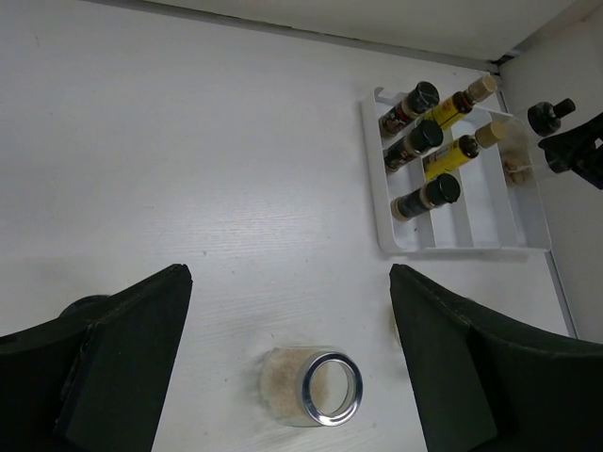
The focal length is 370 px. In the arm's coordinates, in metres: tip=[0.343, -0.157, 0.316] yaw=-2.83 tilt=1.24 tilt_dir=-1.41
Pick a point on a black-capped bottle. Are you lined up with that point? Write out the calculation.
Black-capped bottle: at (426, 137)
Spot straight below the gripper: (189, 324)
Error right in the picture ≈ 0.270 m
Error up in the picture ≈ 0.243 m
Picture right, in the arm's axes = (cos(yaw), sin(yaw)) = (cos(-2.83), sin(-2.83)) = (-0.952, -0.307)
Picture up, in the arm's axes = (-sin(yaw), cos(yaw)) = (0.307, -0.952)
Move = error right × picture right + error up × picture up = 0.270 × (-0.952, -0.307) + 0.243 × (0.307, -0.952) = (-0.182, -0.314) m
Target = tip + move = (0.343, -0.157) + (-0.182, -0.314) = (0.161, -0.471) m
Length of the move = √((-0.182)² + (-0.314)²) = 0.363 m
Lined up (within 0.02 m)? 0.363 ≥ 0.02, so no
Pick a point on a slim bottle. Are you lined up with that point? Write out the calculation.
Slim bottle: at (424, 98)
Spot straight below the gripper: (189, 324)
Error right in the picture ≈ 0.271 m
Error up in the picture ≈ 0.303 m
Picture right, in the arm's axes = (cos(yaw), sin(yaw)) = (cos(-2.83), sin(-2.83)) = (-0.952, -0.307)
Picture up, in the arm's axes = (-sin(yaw), cos(yaw)) = (0.307, -0.952)
Move = error right × picture right + error up × picture up = 0.271 × (-0.952, -0.307) + 0.303 × (0.307, -0.952) = (-0.165, -0.372) m
Target = tip + move = (0.343, -0.157) + (-0.165, -0.372) = (0.178, -0.529) m
Length of the move = √((-0.165)² + (-0.372)²) = 0.407 m
Lined up (within 0.02 m)? 0.407 ≥ 0.02, so no
